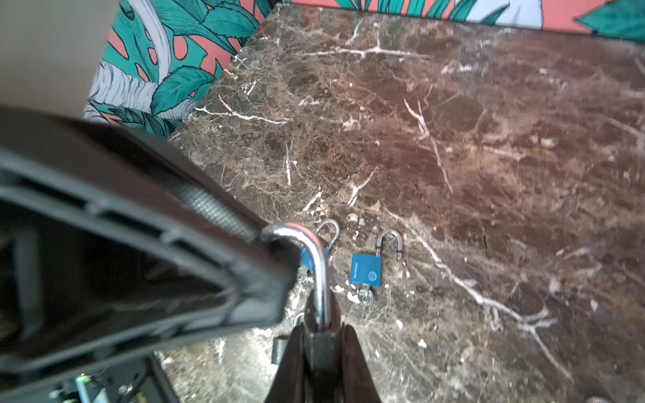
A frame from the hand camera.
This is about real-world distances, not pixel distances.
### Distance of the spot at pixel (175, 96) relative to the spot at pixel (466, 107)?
approx 637 mm

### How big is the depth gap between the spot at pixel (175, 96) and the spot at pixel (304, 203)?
The spot at pixel (175, 96) sits 204 mm further back.

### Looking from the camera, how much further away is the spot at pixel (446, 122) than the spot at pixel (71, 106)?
My estimate is 251 mm.

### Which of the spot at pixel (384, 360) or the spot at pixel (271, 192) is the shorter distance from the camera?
Going with the spot at pixel (384, 360).

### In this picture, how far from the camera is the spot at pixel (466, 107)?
Around 331 mm.

